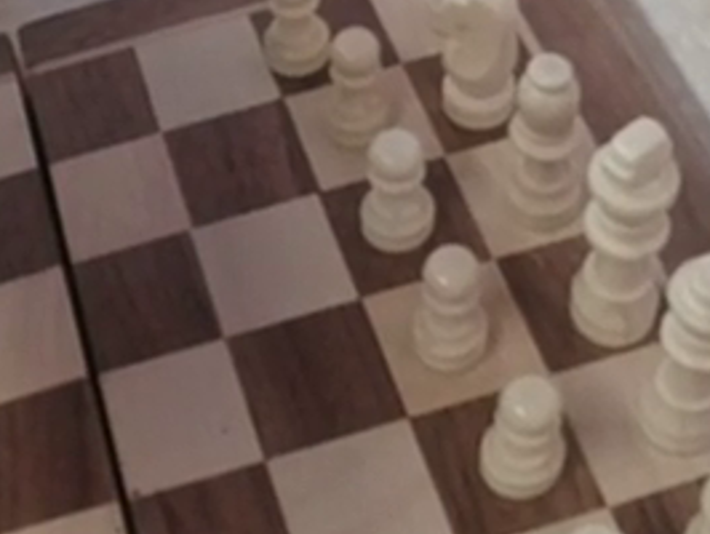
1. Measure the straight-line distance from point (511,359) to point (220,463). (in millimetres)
I get 62 mm.
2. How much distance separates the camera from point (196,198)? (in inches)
Depth: 12.0 in.
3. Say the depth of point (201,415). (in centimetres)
Somewhere near 27.3 cm.
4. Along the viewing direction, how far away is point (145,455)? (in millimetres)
Roughly 268 mm from the viewpoint.
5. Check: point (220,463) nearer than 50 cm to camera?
Yes.
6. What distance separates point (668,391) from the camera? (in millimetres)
252 mm.
